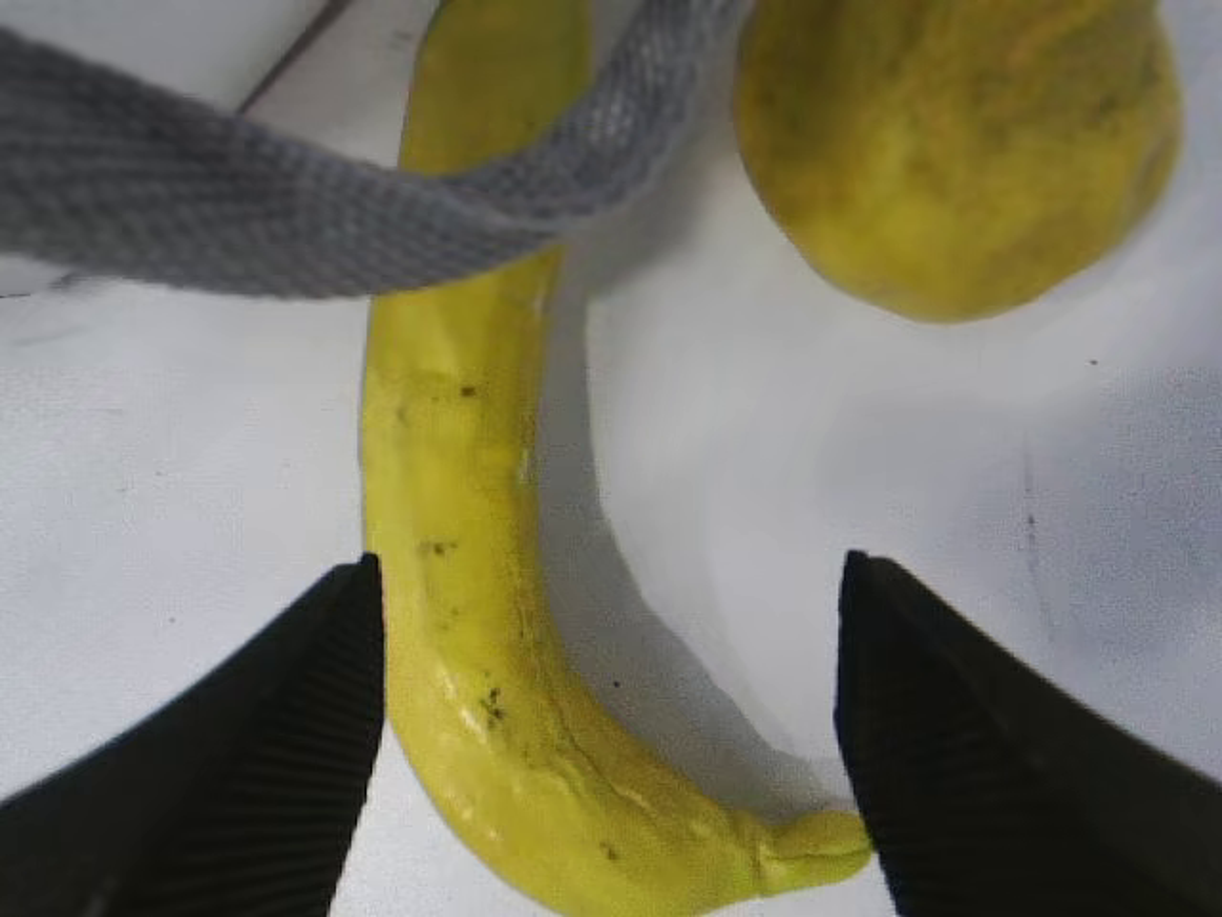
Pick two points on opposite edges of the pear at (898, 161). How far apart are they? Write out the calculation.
Physical span: about 7.3 cm
Endpoints: (745, 161), (1175, 161)
Apparent span = 1175 - 745 = 430 px
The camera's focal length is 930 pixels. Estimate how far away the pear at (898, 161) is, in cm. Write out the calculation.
Depth = focal length * physical span / apparent span = 930 * 7.3 / 430 = 15.8 cm
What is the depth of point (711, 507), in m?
0.217
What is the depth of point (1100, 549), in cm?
21.5
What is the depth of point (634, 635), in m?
0.220
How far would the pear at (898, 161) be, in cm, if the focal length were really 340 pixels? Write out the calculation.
Depth = focal length * physical span / apparent span = 340 * 7.3 / 430 = 5.8 cm
